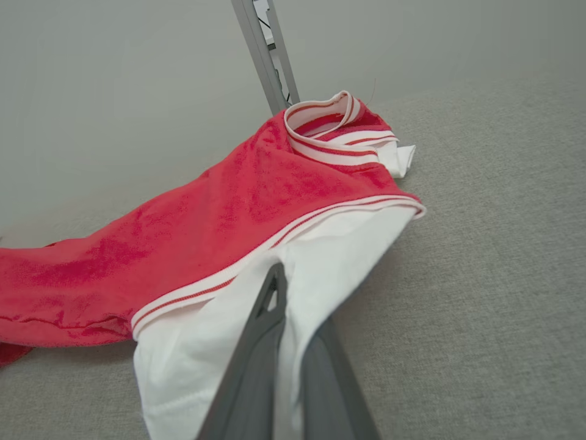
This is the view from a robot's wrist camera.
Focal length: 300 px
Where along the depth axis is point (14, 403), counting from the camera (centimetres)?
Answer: 19.4cm
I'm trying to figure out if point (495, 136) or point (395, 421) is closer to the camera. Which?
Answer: point (395, 421)
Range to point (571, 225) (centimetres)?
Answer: 17.1cm
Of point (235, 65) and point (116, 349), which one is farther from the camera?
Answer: point (235, 65)
